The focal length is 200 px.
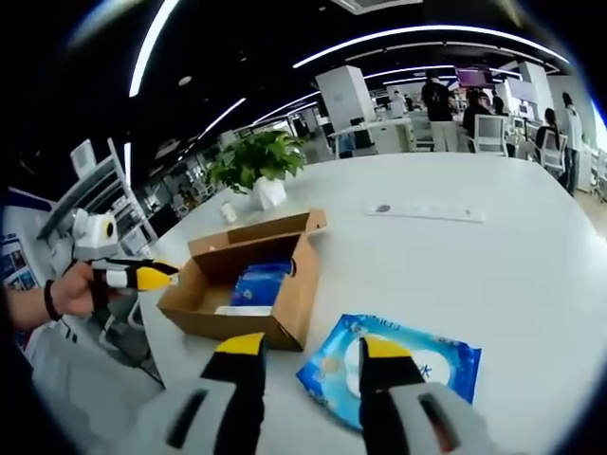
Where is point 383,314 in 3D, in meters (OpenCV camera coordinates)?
(0.097, 0.096, 0.248)

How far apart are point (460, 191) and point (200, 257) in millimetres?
676

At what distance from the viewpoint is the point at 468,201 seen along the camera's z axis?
0.371 metres

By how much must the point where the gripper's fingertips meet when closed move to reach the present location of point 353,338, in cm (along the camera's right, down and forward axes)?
(3.4, 4.8, 7.0)

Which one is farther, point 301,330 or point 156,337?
point 156,337

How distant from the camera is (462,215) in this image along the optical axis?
34.2cm

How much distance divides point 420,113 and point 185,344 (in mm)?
3264

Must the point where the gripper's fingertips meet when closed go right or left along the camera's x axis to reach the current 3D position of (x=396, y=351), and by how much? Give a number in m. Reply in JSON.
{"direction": "right", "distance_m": 0.031}

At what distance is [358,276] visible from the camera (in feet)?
1.061

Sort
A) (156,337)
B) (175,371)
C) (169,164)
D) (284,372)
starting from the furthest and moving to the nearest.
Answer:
(169,164)
(156,337)
(175,371)
(284,372)

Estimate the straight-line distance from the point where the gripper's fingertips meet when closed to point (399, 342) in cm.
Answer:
10.4

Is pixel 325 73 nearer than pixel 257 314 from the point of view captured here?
No

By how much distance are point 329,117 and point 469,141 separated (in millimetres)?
4137

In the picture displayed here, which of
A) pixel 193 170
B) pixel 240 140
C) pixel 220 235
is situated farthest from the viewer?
pixel 193 170

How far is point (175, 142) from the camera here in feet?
13.649

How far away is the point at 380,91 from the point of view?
4.682 metres

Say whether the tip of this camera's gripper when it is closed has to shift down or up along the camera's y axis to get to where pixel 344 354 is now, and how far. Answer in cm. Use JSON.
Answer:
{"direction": "down", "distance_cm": 5.9}

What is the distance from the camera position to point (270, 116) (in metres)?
5.483

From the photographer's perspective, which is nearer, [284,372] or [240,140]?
[284,372]

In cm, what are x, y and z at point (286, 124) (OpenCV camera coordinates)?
(-81.8, -387.0, 561.4)

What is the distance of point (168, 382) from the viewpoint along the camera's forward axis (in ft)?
0.754

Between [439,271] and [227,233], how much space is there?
0.529 m

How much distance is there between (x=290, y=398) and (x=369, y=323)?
13.3 centimetres

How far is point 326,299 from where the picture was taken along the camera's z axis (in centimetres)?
30.7

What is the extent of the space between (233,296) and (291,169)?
1.836 ft

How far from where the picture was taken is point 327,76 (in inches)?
156.20

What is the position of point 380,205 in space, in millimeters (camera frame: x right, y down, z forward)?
(179, -101, 493)
